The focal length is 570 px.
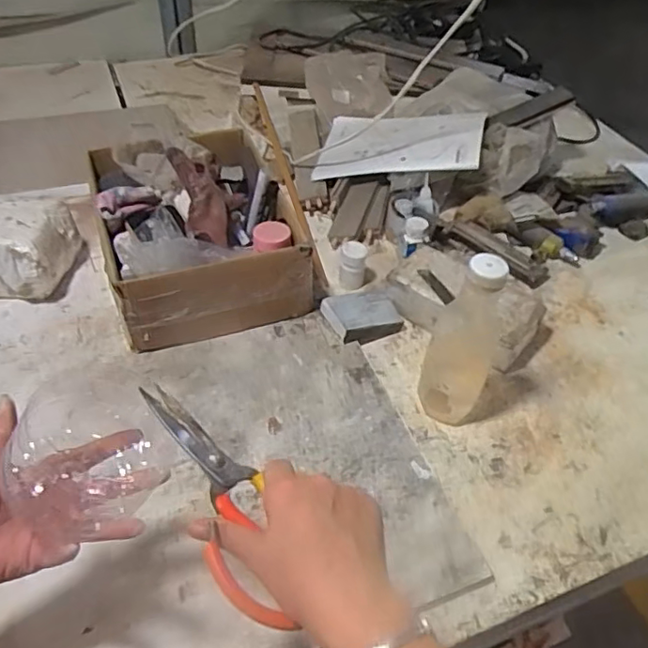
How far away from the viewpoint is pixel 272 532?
357mm

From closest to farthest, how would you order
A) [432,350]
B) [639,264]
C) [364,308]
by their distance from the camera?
[432,350] < [364,308] < [639,264]

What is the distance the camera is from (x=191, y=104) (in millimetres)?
1352

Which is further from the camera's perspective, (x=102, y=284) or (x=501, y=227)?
(x=501, y=227)

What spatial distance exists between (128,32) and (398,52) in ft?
2.27

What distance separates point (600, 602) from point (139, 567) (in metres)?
1.32

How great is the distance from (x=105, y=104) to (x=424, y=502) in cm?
119.4

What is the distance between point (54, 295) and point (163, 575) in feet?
1.53

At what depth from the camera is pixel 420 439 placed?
27.43 inches

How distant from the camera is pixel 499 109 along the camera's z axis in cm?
111.8

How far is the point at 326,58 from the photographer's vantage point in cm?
131.9

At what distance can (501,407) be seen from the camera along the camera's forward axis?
73.9 centimetres

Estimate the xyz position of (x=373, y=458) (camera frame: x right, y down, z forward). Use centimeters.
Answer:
(5.7, 15.5, 65.8)

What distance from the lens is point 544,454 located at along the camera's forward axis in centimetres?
69.1

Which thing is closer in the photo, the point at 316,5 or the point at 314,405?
the point at 314,405

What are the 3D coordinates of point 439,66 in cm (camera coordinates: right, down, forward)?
(26.7, -59.2, 131.6)

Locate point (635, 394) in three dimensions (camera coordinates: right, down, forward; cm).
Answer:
(41.7, 9.5, 76.6)

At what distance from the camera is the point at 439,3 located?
1569mm

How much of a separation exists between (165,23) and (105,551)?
1.36 m

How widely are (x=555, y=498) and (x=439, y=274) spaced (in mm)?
343

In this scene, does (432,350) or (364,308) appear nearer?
(432,350)

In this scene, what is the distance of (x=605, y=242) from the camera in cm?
100.0

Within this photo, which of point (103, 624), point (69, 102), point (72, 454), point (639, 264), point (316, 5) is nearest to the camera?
point (72, 454)
